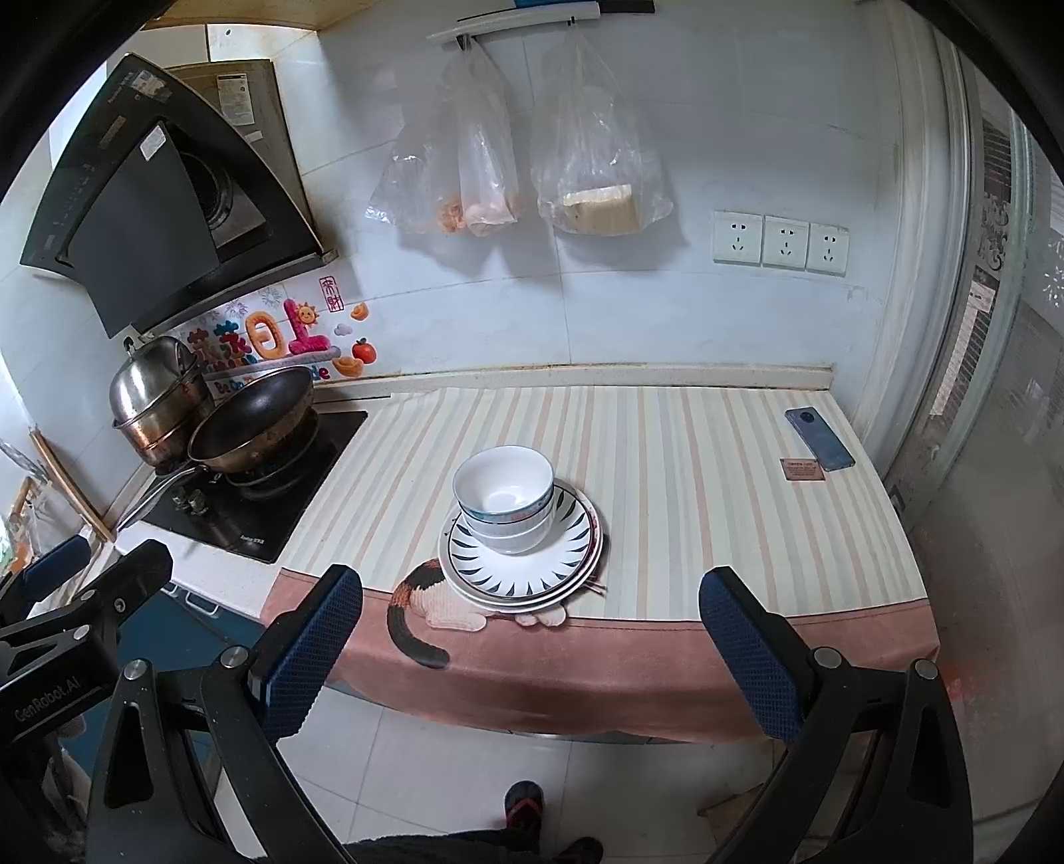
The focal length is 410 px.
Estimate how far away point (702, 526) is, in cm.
51.9
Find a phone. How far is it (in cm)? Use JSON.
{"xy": [825, 445], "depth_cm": 57.6}
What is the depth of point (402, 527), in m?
0.600
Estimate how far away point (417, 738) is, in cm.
98.5
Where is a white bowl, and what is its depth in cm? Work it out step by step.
Position in the image: (504, 484)
Edges: (454, 493), (553, 477)
Apparent size = √((553 - 454)² + (493 - 477)²) = 100 px
True size ≈ 11.8 cm
Distance = focal length × true size / apparent size = 410 × 11.8 / 100 = 48.4 cm
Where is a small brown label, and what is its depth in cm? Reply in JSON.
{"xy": [796, 469], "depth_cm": 55.9}
